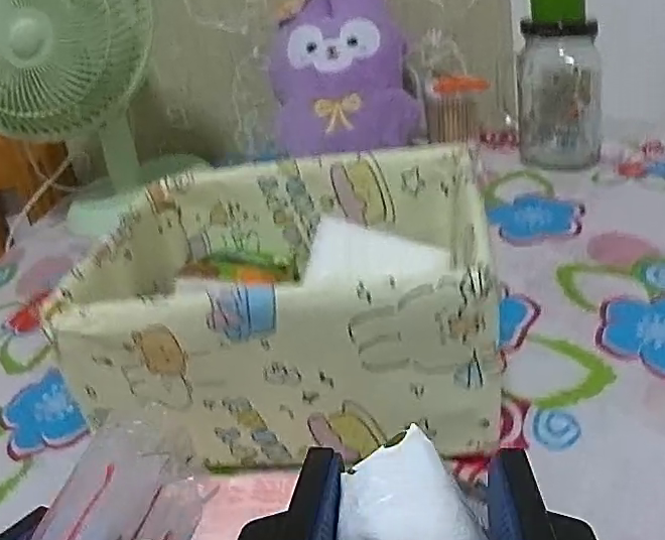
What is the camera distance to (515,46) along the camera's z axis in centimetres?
63.3

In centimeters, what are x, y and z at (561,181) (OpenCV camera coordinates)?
(20.3, -8.1, 52.7)

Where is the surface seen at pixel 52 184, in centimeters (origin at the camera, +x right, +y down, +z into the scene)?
(-36.0, -11.1, 73.4)

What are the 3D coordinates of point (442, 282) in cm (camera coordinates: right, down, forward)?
(4.0, 0.4, 22.3)

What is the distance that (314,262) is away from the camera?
1.015 feet

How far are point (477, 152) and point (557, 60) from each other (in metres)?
0.14

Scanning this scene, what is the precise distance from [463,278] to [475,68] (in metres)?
0.50

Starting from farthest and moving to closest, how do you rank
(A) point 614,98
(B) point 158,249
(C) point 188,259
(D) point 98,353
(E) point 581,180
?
(A) point 614,98 > (E) point 581,180 > (C) point 188,259 > (B) point 158,249 > (D) point 98,353

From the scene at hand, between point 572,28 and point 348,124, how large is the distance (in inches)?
8.67

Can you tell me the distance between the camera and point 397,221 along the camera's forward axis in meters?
0.37

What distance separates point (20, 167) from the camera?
72.9cm

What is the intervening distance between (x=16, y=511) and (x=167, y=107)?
539 millimetres

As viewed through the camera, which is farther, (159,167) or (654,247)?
(159,167)

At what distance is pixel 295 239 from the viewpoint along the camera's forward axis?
0.38 metres

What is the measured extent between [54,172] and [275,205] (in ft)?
1.61

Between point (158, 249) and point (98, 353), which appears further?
point (158, 249)

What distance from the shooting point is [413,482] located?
0.342 feet

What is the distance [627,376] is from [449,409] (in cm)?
11.5

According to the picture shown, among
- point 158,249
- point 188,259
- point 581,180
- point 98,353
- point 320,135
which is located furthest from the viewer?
point 320,135

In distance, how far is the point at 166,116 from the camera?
28.41 inches

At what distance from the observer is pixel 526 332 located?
0.34m

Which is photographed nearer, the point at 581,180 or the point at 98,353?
the point at 98,353

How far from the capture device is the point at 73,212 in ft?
2.04
